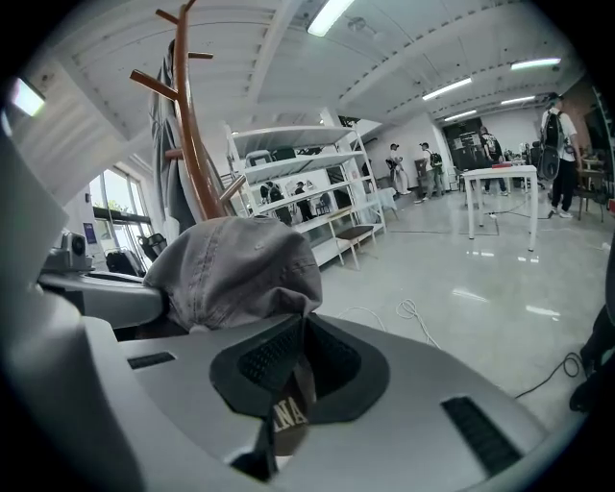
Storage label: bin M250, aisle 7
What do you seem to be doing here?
You may be handling a cap near a coat stand, perhaps to pick it up or hang it.
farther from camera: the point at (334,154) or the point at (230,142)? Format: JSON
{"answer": "point at (334,154)"}
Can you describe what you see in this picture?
A fisheye view of a bright white room shows a grey cap close to the camera, a wooden coat stand, white metal shelves, a white table and several people in the background.
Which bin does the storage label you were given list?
The label lists bin M250.
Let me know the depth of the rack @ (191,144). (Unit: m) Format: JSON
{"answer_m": 0.15}
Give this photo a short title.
Grey cap near a gripper
